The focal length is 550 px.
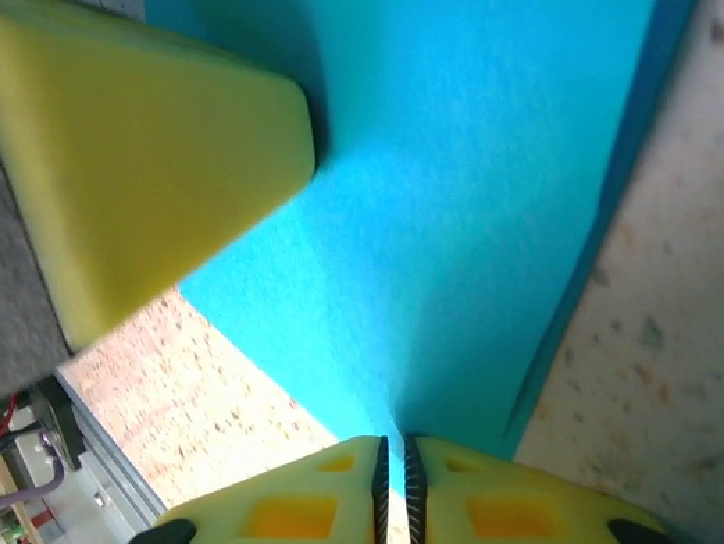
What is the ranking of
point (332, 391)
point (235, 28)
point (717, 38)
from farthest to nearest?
point (332, 391) → point (235, 28) → point (717, 38)

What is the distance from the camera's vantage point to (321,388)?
0.11m

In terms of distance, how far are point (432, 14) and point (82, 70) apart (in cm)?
3.6

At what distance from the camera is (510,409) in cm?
7.4

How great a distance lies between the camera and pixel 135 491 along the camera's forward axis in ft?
0.96

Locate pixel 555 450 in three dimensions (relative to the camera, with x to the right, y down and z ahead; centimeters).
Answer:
(2.6, 2.4, 7.1)

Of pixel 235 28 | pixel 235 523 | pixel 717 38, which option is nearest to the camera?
pixel 717 38

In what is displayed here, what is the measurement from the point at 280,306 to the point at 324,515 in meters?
0.05

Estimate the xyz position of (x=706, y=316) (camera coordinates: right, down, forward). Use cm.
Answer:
(3.3, 0.4, 5.1)

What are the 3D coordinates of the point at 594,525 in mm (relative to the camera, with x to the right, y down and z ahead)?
(26, 29, 60)

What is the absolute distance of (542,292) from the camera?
63 millimetres

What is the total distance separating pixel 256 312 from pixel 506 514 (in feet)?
0.22

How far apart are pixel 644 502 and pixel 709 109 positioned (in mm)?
46

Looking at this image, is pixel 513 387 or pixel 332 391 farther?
pixel 332 391

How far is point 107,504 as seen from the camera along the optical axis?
1.135 ft

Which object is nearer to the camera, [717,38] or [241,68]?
[717,38]

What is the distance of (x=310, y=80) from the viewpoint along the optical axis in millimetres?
78

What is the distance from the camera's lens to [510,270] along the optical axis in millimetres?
65

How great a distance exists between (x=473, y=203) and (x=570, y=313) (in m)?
0.02

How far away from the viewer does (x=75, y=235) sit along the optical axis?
0.06 m

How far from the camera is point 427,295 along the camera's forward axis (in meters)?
0.08

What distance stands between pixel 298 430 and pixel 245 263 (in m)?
0.04
